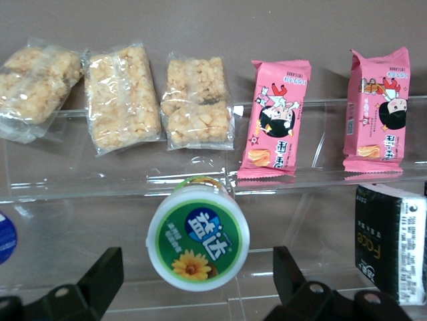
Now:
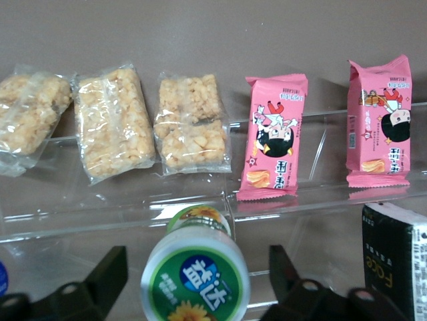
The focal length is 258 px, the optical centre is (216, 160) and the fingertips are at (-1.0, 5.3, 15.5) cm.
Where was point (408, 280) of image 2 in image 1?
[394, 250]
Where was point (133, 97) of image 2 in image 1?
[142, 74]
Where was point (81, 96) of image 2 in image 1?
[91, 71]
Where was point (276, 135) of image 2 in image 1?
[278, 116]
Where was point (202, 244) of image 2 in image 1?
[207, 198]
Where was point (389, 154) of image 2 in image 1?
[384, 140]
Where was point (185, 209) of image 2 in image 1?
[188, 179]
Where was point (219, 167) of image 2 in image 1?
[222, 145]
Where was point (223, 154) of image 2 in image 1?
[226, 132]
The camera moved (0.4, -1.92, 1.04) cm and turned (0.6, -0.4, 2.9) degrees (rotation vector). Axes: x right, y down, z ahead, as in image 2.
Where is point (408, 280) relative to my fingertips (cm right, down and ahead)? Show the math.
Match in image 1: (394, 250)
Lens distortion: small
Without the rotation = (394, 250) rotated by (-0.6, 0.4, -2.9) degrees = (402, 244)
Shift in y = 244 - 280 = -36 px
Pixels from centre = 244 - 160 = 84 px
Depth = (focal length * move down - pixels from centre * move ahead) / shift = (258 * (-1.92) - 84 * 1.04) / (-36) = (-495.36 - 87.36) / (-36) = -582.72 / (-36) = 16.2 cm
Right of the camera ≈ 12.2 cm
Down from the camera ≈ 7.6 cm
Offset = (right, down, depth) - fingertips = (12.2, 7.6, 16.2) - (-1.0, 5.3, 15.5) = (13.2, 2.3, 0.7) cm
Would closing now pinch that exact spot? no
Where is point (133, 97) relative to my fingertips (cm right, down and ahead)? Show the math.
Match in image 1: (142, 74)
Lens distortion: small
Without the rotation = (142, 74) rotated by (-0.6, 0.4, -2.9) degrees = (140, 81)
Shift in y = 81 - 97 = -16 px
Pixels from centre = 81 - 160 = -79 px
Depth = (focal length * move down - pixels from centre * move ahead) / shift = (258 * (-1.92) - (-79) * 1.04) / (-16) = (-495.36 - (-82.16)) / (-16) = -413.2 / (-16) = 25.8 cm
Right of the camera = (x - centre x) * depth / focal length = (133 - 216) * 25.8 / 258 = -8.3 cm
Down from the camera = (y - centre y) * depth / focal length = (97 - 160) * 25.8 / 258 = -6.3 cm
Offset = (right, down, depth) - fingertips = (-8.3, -6.3, 25.8) - (-1.0, 5.3, 15.5) = (-7.3, -11.6, 10.3) cm
Would closing now pinch that exact spot? no
